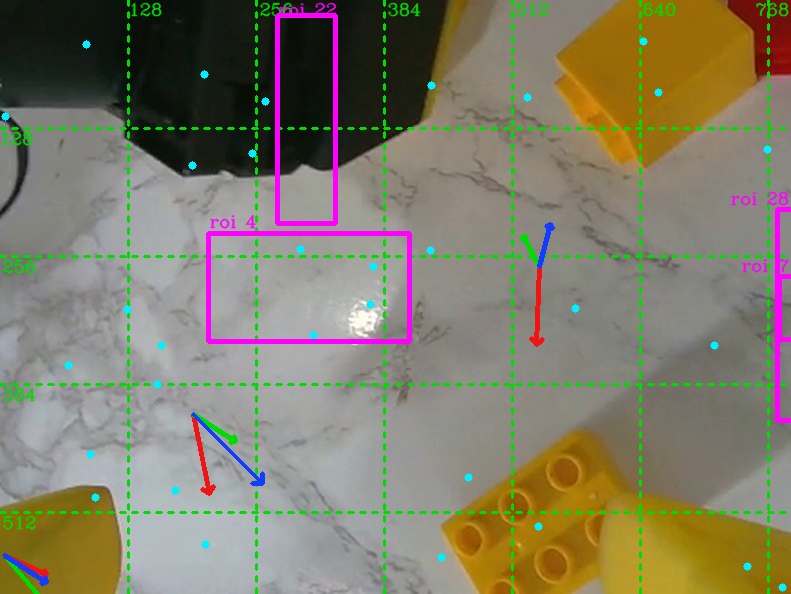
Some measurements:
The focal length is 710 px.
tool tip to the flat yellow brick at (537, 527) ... 10.9 cm
